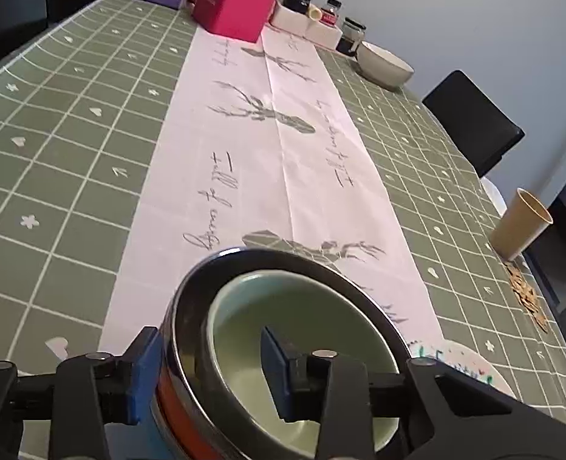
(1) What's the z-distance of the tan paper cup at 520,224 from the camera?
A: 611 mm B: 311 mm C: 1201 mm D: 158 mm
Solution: A
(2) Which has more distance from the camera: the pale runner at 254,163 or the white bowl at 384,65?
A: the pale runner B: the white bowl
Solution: B
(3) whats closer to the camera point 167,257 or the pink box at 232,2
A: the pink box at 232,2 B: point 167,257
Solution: B
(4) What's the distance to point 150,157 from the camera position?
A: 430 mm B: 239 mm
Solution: A
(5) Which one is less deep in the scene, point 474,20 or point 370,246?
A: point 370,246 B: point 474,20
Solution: A
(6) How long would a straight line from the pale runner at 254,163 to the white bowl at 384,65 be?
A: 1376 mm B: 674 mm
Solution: B
